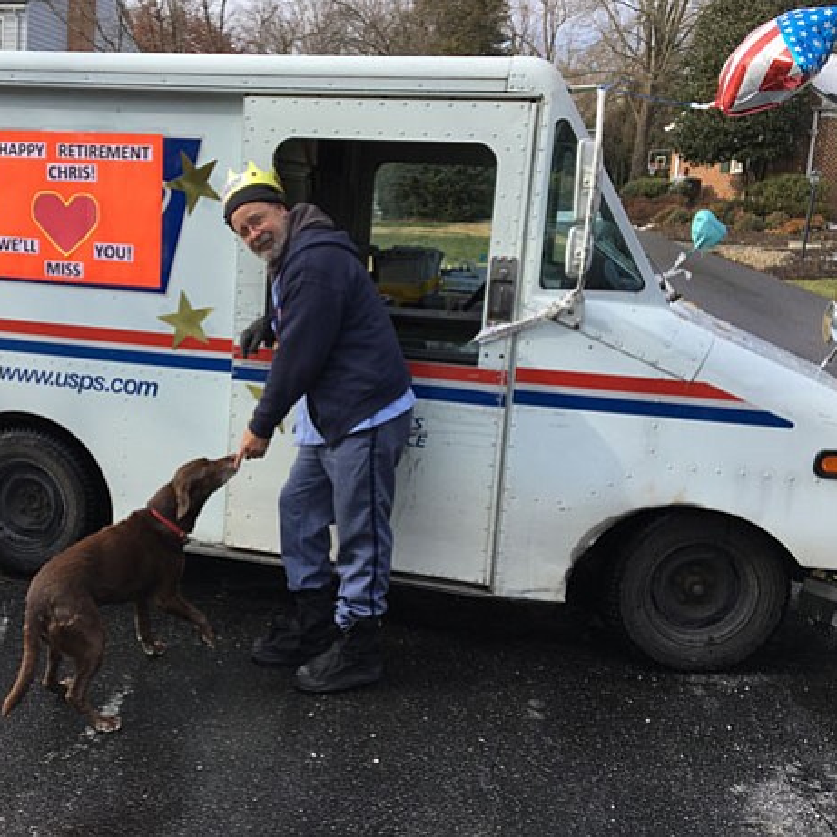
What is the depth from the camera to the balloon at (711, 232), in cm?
479.3
